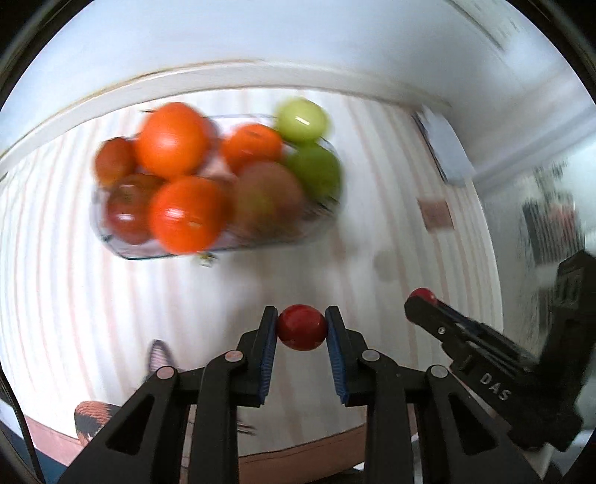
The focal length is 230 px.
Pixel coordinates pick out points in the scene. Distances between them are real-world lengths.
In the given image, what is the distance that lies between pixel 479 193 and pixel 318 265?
0.526 meters

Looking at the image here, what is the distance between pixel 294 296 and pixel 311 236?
6.5 cm

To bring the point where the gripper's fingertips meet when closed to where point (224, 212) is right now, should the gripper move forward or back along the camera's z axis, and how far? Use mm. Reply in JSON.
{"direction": "forward", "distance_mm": 37}

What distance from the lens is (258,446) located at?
7.08 inches

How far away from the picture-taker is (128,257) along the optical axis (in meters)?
0.166

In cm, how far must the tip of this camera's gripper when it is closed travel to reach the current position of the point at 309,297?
9.9

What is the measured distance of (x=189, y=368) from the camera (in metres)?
0.184

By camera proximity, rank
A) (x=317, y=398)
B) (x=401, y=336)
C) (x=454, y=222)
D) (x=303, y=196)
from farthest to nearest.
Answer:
(x=454, y=222)
(x=401, y=336)
(x=317, y=398)
(x=303, y=196)

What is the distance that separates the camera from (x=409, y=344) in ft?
0.812

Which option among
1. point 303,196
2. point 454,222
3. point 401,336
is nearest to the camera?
point 303,196

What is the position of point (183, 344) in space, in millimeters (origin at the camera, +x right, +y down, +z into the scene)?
(-113, 89, 189)

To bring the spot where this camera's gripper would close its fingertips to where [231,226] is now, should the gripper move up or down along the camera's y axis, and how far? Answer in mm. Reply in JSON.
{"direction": "up", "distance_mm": 56}

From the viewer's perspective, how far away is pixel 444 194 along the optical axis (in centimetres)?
31.9

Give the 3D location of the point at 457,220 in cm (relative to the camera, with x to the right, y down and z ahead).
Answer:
(26.5, -5.4, 31.6)

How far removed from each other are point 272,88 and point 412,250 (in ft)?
1.008

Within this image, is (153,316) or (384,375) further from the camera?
(153,316)

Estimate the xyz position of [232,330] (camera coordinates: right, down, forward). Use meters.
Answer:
(-0.064, 0.075, 0.204)

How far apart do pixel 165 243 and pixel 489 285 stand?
48.6 cm

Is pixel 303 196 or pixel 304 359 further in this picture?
pixel 304 359

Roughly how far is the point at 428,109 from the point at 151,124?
447 mm

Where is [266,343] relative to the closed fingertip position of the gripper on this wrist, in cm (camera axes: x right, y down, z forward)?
(-1.3, 0.1, -4.5)

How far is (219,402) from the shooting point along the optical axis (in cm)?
5.1

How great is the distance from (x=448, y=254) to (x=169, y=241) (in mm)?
351

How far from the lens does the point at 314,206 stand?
216 millimetres

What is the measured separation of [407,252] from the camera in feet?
0.891

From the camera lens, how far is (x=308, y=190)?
201mm
